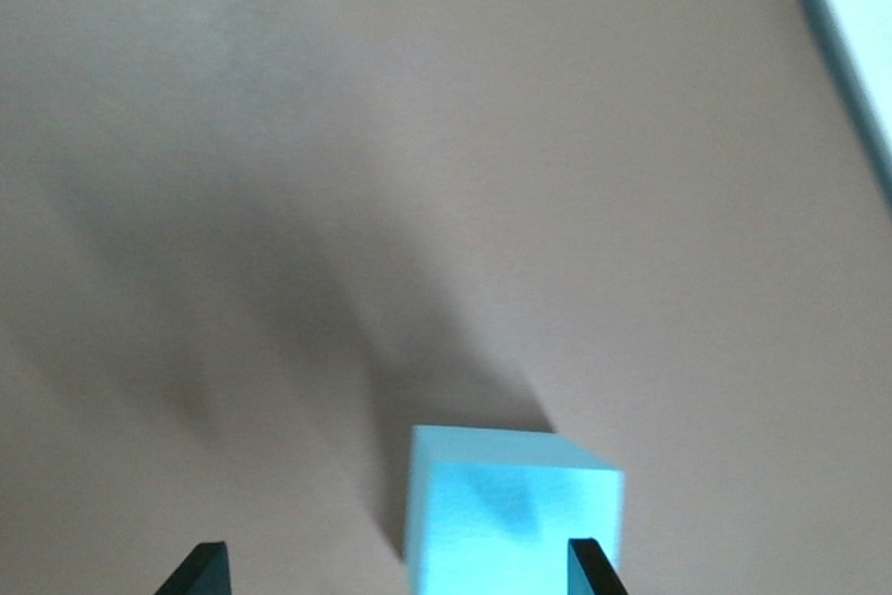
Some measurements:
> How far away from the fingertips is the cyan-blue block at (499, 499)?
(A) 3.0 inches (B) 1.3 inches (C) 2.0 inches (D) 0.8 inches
B
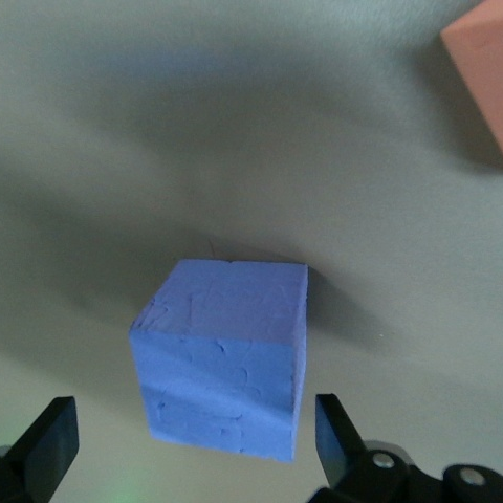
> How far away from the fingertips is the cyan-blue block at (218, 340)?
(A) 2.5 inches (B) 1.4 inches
B
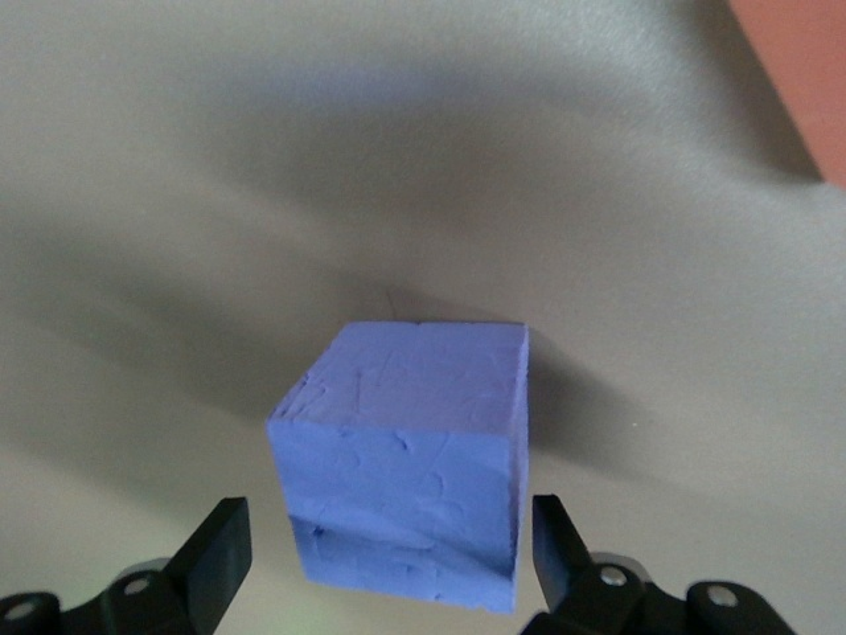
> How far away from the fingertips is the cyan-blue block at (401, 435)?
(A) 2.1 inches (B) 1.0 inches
A
